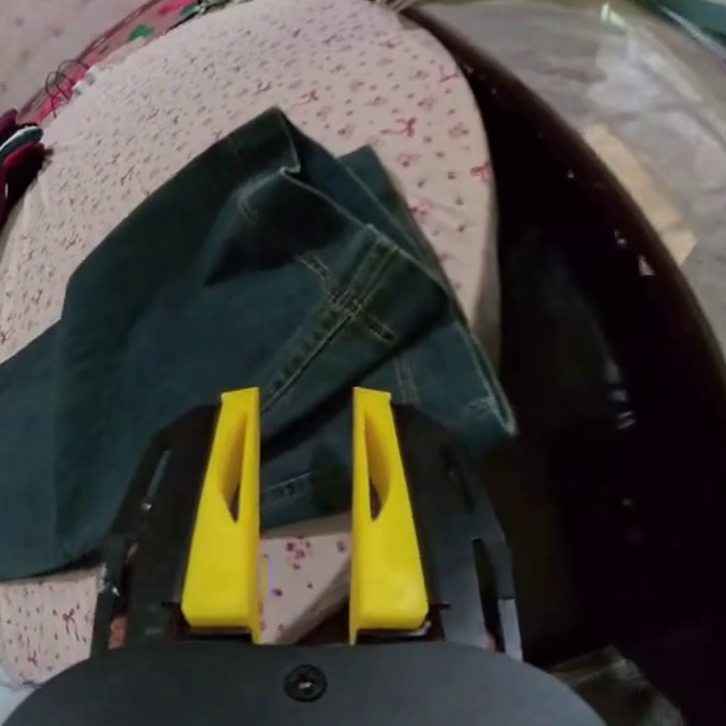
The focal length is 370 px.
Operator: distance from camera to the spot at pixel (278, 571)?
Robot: I'd estimate 9.5 inches.
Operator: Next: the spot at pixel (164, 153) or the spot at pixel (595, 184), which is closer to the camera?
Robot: The spot at pixel (595, 184) sits closer.
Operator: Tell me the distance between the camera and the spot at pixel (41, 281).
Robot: About 18.4 inches.
